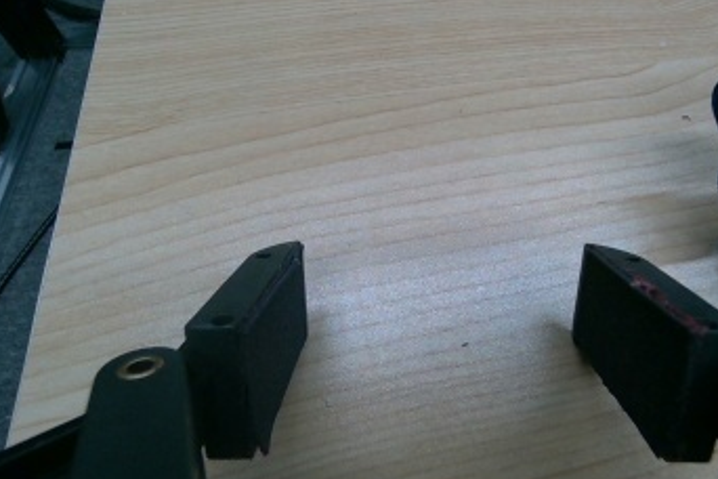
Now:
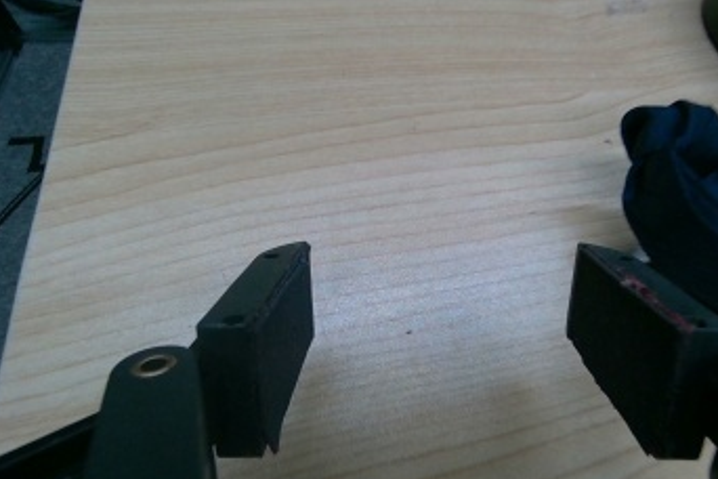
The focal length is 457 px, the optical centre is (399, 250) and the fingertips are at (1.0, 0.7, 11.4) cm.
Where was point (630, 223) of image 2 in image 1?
out of view
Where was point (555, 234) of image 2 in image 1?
[630, 226]
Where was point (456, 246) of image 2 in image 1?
[515, 243]
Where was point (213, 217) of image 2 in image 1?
[242, 216]
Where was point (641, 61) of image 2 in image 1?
out of view
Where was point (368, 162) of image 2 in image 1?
[411, 151]
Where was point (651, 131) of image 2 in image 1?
out of view
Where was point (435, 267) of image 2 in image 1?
[492, 268]
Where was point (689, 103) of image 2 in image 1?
out of view
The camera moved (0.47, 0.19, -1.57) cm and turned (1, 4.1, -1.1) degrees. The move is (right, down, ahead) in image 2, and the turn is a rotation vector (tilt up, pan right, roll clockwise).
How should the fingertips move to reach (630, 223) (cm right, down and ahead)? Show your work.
Match in image 1: out of view, so can't triangulate
Depth: about 11.1 cm
Right of the camera = (x - centre x) * depth / focal length = (630 - 399) * 11.1 / 457 = 5.6 cm
Down from the camera = (y - centre y) * depth / focal length = (223 - 250) * 11.1 / 457 = -0.7 cm
Offset = (right, down, depth) - fingertips = (5.6, -0.7, 11.1) - (1.0, 0.7, 11.4) = (4.6, -1.4, -0.3) cm
Between the fingers? maybe
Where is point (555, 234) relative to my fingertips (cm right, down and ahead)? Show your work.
Match in image 1: (630, 226)
Lens distortion: small
Corrected for the turn = (630, 226) rotated by (-1, -4.1, 1.1) degrees = (590, 239)
Disparity in x = 590 - 555 = 35 px
Pixels from centre = 590 - 399 = 191 px
Depth = (focal length * move right - pixels from centre * move ahead) / disparity = (457 * 0.47 - 191 * (-1.57)) / 35 = (214.79 - (-299.87)) / 35 = 514.66 / 35 = 14.7 cm
Right of the camera = (x - centre x) * depth / focal length = (555 - 399) * 14.7 / 457 = 5.0 cm
Down from the camera = (y - centre y) * depth / focal length = (234 - 250) * 14.7 / 457 = -0.5 cm
Offset = (right, down, depth) - fingertips = (5.0, -0.5, 14.7) - (1.0, 0.7, 11.4) = (4.0, -1.2, 3.3) cm
Between the fingers? no
